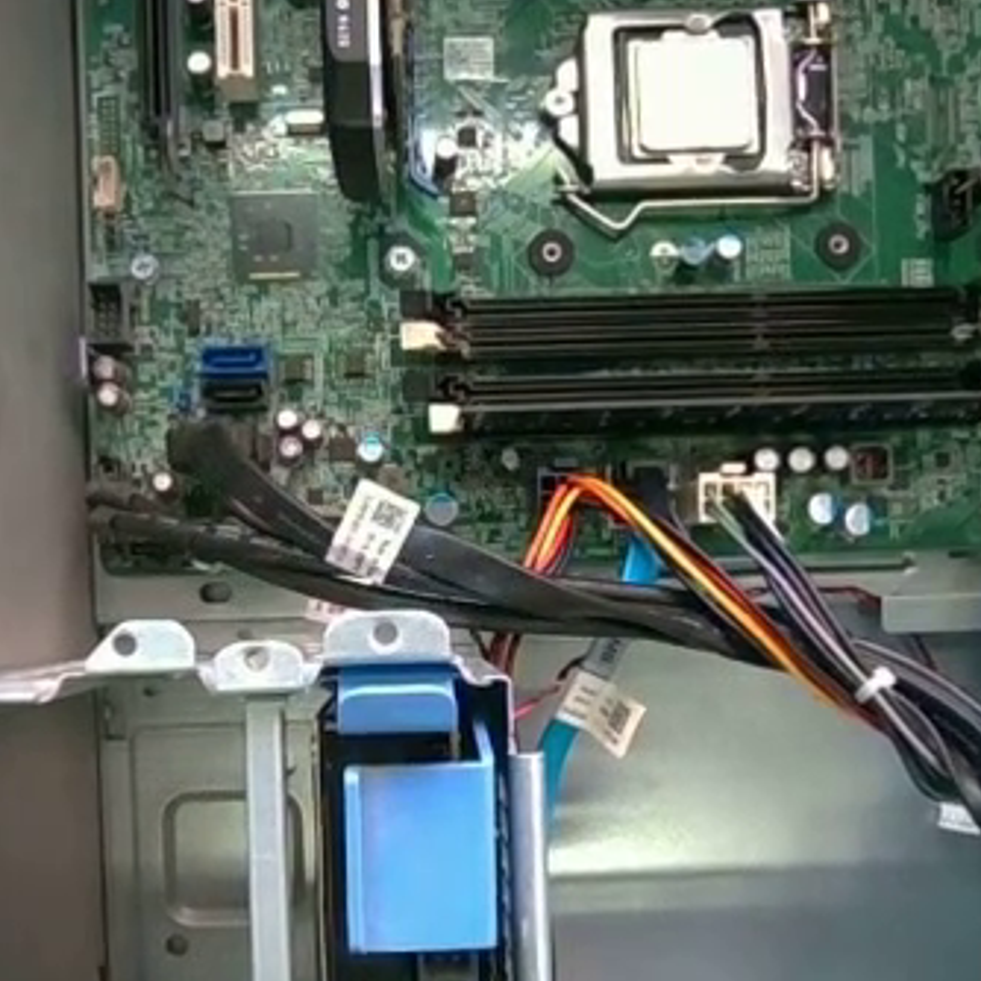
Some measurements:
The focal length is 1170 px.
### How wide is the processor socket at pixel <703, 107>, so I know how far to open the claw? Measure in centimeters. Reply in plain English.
The real-world width of the processor socket at pixel <703, 107> is close to 4.9 cm.

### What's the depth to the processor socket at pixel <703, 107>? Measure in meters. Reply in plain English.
The processor socket at pixel <703, 107> sits 0.297 m from the camera.

